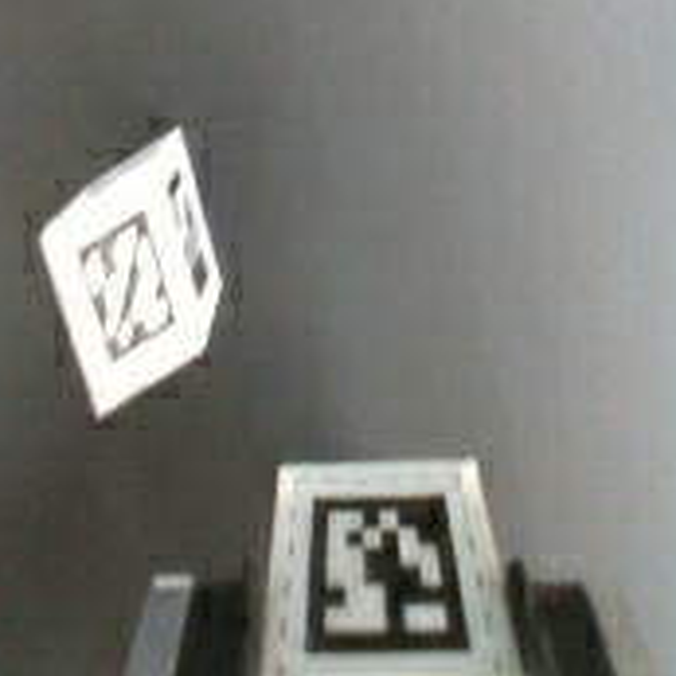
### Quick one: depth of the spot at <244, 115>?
Approximately 178 millimetres

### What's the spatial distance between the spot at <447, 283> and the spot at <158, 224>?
Approximately 87 millimetres

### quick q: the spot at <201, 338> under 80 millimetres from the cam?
No

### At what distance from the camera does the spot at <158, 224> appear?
Approximately 154 millimetres

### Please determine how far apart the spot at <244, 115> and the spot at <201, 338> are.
Approximately 41 millimetres

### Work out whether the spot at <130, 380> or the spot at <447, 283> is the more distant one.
The spot at <447, 283>

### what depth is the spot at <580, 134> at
Approximately 183 millimetres

